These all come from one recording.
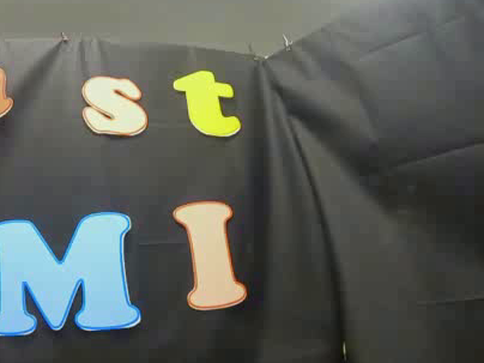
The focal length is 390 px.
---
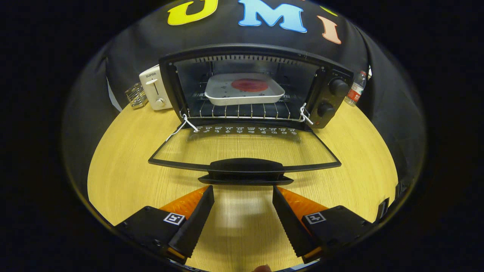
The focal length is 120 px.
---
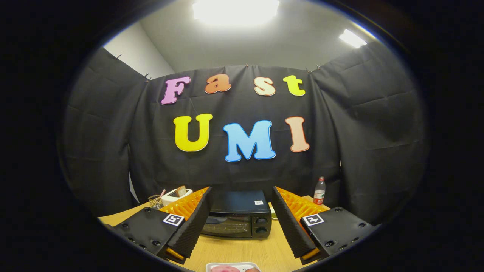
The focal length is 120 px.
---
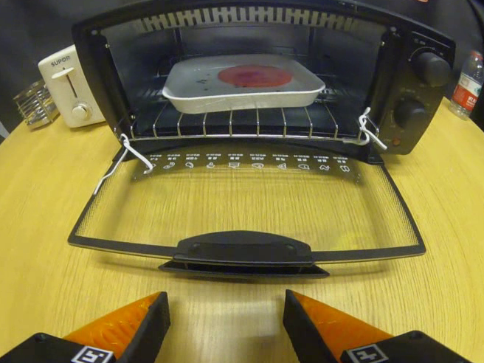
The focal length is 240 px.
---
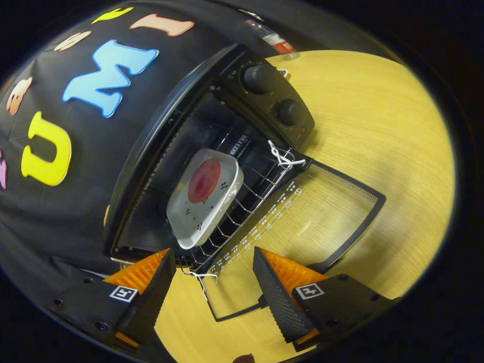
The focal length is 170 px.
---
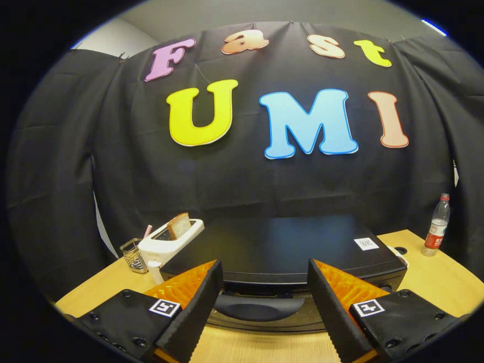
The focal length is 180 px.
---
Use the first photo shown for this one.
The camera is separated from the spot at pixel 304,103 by 128 cm.
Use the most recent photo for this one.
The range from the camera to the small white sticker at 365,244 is 20 cm.
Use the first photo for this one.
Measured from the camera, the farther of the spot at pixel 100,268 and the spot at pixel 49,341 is the spot at pixel 100,268.
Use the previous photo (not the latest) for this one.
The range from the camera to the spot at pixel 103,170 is 46 cm.
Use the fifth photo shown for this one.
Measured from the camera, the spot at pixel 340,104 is 21 cm away.
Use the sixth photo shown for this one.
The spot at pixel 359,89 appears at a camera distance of 53 cm.
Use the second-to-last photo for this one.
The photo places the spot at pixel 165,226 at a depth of 27 cm.
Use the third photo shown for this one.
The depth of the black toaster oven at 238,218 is 32 cm.
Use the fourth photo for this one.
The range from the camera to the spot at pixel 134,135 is 22 cm.
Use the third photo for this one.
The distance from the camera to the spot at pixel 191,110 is 90 cm.
